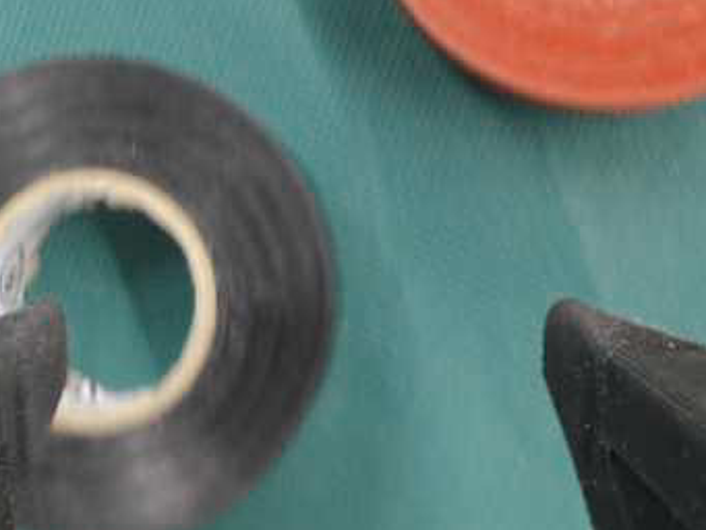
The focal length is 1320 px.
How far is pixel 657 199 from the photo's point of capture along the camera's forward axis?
0.202 metres

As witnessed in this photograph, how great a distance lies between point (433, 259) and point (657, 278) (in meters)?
0.034

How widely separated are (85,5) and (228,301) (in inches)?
2.16

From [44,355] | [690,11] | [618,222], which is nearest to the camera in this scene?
[44,355]

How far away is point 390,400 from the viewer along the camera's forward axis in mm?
205

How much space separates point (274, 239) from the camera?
0.612ft

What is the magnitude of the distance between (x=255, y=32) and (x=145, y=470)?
0.227 feet

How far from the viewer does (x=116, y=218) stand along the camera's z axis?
0.674 feet

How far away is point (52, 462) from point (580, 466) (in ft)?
0.256

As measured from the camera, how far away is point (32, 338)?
0.149m

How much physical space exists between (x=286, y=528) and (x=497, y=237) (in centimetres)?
5.6

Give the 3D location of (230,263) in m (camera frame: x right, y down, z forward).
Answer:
(-0.017, 0.000, 0.187)

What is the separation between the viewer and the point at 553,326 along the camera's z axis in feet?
0.525

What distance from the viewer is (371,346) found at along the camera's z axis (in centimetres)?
20.5

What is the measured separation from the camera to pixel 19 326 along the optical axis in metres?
0.149

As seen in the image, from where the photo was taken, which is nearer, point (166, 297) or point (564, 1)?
point (564, 1)

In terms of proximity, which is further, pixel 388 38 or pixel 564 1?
pixel 388 38

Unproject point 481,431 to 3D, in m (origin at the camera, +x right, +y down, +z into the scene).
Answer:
(0.020, 0.026, 0.204)

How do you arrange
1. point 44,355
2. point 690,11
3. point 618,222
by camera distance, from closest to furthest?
point 44,355 → point 690,11 → point 618,222

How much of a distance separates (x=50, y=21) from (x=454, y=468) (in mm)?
94

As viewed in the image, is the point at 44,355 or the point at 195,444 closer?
the point at 44,355

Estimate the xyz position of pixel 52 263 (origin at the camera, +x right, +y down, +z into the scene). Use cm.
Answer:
(-4.7, 0.0, 20.6)

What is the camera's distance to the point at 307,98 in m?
0.204
